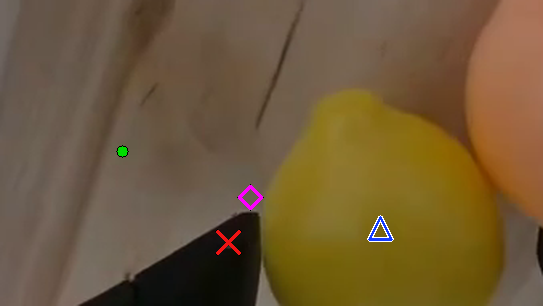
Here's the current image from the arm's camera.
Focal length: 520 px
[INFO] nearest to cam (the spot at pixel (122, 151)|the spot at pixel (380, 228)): the spot at pixel (380, 228)
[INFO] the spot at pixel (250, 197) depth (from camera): 118 millimetres
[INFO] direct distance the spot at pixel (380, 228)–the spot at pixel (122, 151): 60 millimetres
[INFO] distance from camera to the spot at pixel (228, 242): 92 millimetres
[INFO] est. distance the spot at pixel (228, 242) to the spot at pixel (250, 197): 26 millimetres
